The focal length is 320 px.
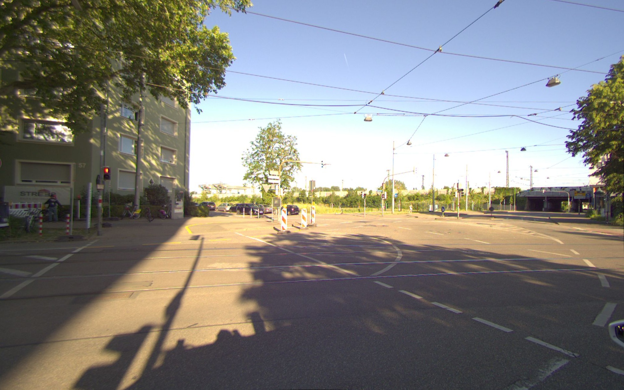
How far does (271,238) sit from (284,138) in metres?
49.5

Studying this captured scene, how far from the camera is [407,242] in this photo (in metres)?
12.0

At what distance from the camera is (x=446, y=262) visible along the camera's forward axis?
8.25 metres

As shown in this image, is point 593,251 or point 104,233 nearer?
point 593,251

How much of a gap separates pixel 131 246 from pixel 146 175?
2234 cm

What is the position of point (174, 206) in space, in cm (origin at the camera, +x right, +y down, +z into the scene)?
(-1087, 69, 2491)

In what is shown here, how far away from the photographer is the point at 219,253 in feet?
29.7

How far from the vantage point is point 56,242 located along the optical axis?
446 inches

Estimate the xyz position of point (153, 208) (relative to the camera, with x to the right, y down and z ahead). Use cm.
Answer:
(-1282, 87, 2547)

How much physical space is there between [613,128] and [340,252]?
3365cm

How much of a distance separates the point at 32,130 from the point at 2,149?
6.81 feet

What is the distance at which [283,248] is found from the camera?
1020cm

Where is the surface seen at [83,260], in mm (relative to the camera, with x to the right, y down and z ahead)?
(-5699, 1490, 7904)

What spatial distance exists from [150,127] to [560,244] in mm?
31916

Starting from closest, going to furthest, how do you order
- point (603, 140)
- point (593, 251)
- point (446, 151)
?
point (593, 251) → point (603, 140) → point (446, 151)

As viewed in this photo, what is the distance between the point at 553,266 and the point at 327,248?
19.5 ft

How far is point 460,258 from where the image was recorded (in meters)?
8.77

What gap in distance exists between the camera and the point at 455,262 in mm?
8278

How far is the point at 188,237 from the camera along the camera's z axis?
43.1 feet

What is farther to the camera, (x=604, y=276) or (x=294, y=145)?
(x=294, y=145)

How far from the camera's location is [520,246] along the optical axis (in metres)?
11.2

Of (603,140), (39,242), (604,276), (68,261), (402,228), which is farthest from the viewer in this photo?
(603,140)
